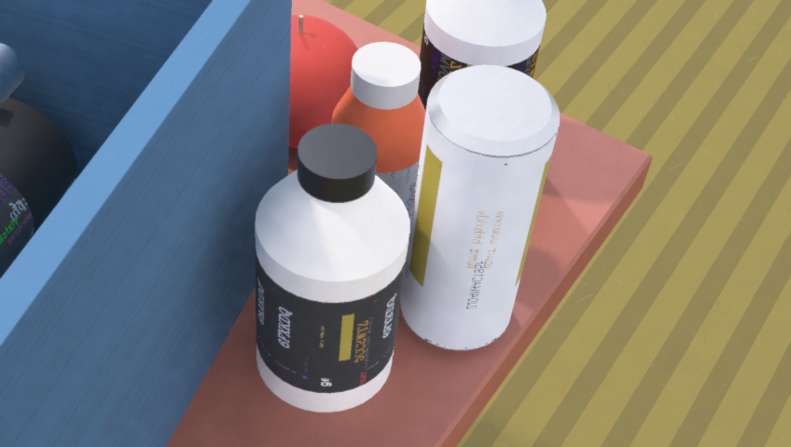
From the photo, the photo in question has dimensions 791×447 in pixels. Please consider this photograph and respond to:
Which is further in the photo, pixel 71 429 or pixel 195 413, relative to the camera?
pixel 195 413

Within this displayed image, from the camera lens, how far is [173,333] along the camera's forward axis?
0.46 m

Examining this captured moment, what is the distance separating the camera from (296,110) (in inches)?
22.92

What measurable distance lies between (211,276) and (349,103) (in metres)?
0.10

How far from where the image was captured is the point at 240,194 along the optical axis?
492 millimetres

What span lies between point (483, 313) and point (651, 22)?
129.6 centimetres

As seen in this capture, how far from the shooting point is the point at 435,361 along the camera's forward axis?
1.766 feet

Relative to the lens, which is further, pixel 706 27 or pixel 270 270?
pixel 706 27

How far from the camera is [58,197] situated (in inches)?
21.83

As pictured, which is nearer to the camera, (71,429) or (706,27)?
(71,429)

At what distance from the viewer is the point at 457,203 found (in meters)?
0.47

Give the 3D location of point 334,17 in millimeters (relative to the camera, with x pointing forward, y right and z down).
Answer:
(704, -37, -125)

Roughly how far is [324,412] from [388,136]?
12.5 cm

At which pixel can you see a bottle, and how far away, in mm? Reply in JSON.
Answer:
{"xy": [329, 274], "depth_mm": 447}

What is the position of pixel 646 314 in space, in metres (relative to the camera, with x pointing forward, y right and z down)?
(1.347, 0.290, 0.105)

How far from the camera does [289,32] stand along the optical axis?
19.36 inches

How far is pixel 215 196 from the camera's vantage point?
461 millimetres

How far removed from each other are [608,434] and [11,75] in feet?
2.95
